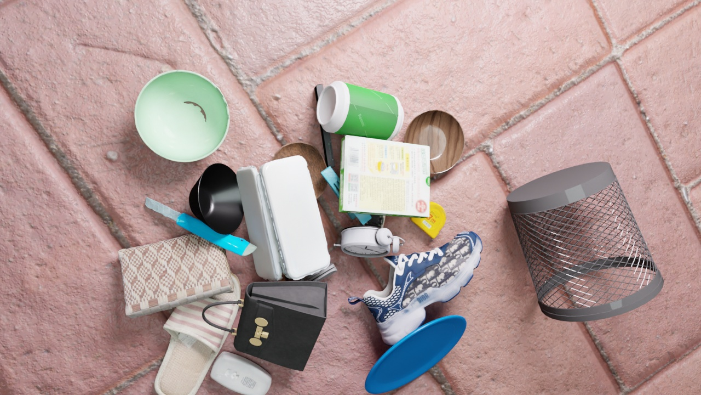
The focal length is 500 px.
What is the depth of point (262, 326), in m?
0.835
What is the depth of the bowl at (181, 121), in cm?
85.7
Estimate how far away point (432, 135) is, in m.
0.942
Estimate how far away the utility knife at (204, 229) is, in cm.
88.2
